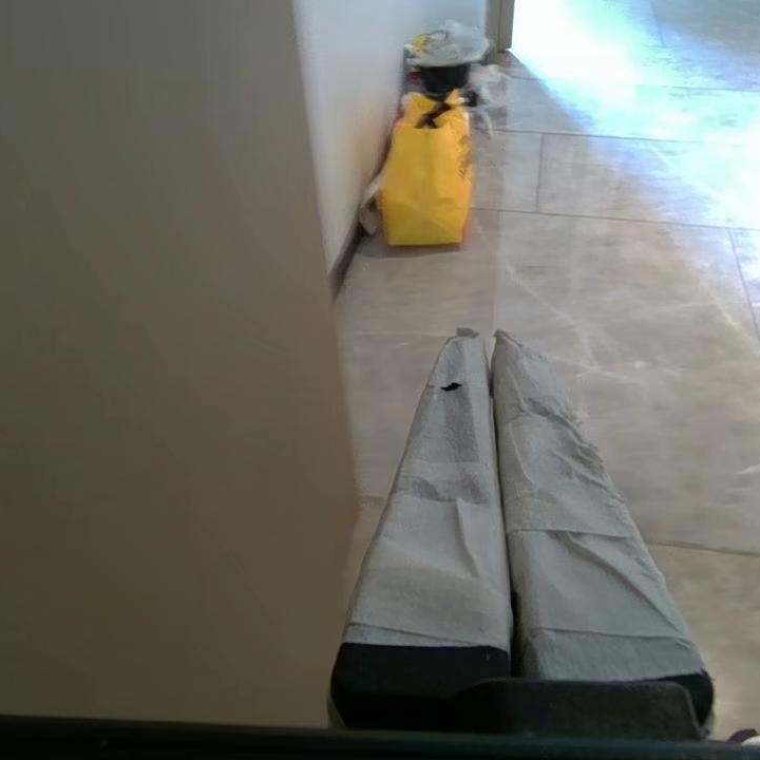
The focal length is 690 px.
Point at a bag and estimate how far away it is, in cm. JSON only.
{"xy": [428, 167], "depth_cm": 127.5}
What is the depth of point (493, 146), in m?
1.76
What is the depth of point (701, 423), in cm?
106.9
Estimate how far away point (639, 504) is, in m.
0.96
